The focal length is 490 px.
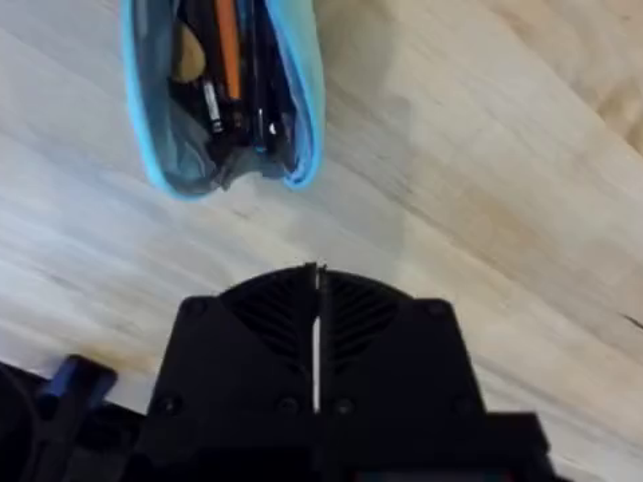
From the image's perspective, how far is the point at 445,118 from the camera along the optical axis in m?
0.34

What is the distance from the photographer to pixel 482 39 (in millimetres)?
315

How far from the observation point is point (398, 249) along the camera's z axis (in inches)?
15.67

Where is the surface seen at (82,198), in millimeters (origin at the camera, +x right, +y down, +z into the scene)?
(-171, -30, 346)

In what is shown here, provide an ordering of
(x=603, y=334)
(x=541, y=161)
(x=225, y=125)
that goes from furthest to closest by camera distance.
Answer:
(x=603, y=334)
(x=541, y=161)
(x=225, y=125)

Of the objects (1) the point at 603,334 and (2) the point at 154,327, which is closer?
(2) the point at 154,327

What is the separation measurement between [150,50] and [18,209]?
0.20m

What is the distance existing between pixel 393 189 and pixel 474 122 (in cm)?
7.4

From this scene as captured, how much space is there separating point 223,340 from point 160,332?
0.29m

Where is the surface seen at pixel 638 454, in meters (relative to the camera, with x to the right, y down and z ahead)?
(0.372, 0.252, 0.589)

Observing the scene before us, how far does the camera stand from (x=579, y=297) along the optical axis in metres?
0.45

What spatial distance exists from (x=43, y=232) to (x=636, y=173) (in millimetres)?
451

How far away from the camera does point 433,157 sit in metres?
0.36

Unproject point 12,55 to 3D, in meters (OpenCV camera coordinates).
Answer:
(-0.187, -0.112, 0.290)

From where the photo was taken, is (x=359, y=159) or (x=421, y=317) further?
(x=359, y=159)

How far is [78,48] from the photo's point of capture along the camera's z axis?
292 millimetres

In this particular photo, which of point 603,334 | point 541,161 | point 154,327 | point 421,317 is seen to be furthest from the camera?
point 603,334

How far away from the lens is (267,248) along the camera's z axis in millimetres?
384

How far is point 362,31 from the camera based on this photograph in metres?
0.30

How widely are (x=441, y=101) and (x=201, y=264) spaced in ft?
0.71

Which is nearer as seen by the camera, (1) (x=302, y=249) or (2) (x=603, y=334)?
(1) (x=302, y=249)

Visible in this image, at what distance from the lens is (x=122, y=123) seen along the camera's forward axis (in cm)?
32.0

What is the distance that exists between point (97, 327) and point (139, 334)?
0.115ft
